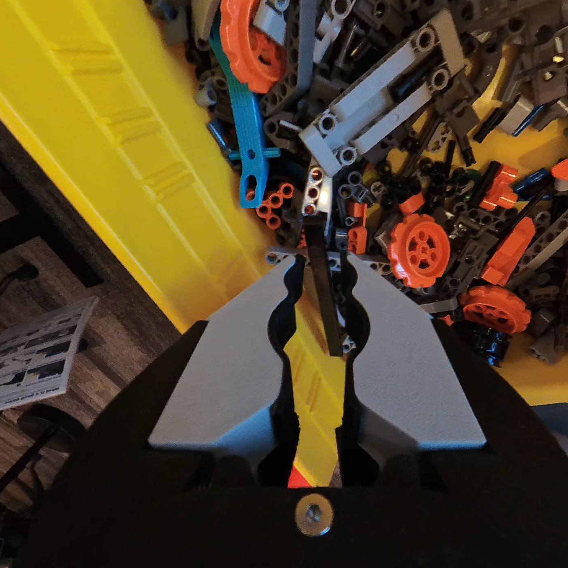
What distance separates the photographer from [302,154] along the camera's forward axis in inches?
6.52

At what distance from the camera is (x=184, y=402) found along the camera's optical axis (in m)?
0.075

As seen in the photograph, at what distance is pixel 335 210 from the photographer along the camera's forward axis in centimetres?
18.4

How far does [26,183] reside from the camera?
3.970 ft

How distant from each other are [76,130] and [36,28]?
0.031 metres

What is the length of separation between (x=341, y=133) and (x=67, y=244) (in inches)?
54.74

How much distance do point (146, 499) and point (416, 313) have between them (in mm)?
76

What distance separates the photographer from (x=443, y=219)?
0.173m

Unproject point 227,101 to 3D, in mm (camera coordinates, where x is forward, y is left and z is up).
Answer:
(165, 25, 89)

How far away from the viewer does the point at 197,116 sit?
0.165 meters

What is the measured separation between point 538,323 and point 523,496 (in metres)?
0.164

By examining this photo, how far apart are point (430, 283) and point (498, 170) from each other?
65 millimetres

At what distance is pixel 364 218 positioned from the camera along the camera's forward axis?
0.179 meters

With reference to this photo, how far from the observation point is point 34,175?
3.877ft

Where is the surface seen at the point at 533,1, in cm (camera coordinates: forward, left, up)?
(10.7, -9.0, 10.1)

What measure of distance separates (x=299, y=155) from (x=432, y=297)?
0.109m

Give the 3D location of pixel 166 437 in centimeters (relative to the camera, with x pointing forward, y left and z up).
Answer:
(6.9, 2.2, -3.0)

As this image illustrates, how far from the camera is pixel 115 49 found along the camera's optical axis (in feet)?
0.444
